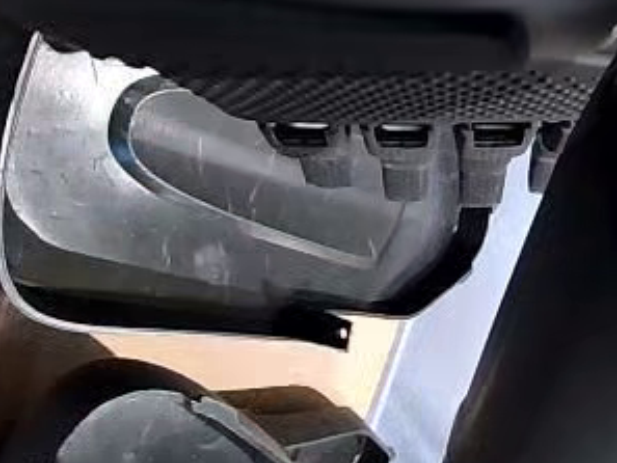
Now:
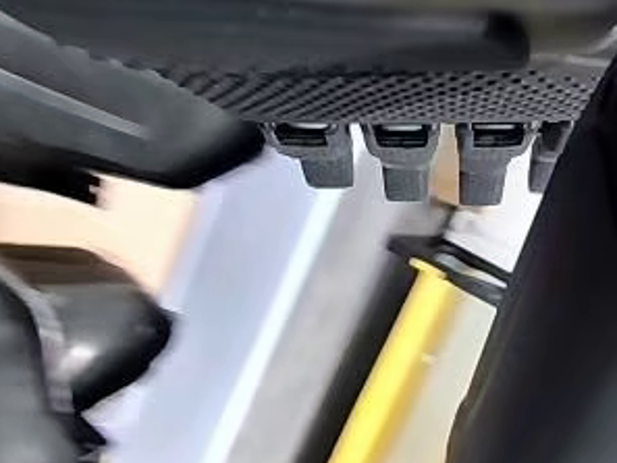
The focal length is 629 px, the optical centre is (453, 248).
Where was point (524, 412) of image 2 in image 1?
on the gripper
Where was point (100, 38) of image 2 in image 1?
on the gripper
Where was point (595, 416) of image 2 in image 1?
on the gripper
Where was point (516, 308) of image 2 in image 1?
on the gripper
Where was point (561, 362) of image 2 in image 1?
on the gripper
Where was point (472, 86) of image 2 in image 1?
on the gripper
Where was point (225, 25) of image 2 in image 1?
on the gripper
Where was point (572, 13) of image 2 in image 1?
on the gripper
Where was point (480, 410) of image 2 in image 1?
on the gripper
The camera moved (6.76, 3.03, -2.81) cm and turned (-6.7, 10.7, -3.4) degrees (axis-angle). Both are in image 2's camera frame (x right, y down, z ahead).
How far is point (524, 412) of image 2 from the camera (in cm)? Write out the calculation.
Same point in image 1: it moves with the camera, so can't triangulate
Estimated depth: about 6.8 cm
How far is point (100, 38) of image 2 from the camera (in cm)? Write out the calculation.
Same point in image 1: it moves with the camera, so can't triangulate
Estimated depth: about 5.9 cm
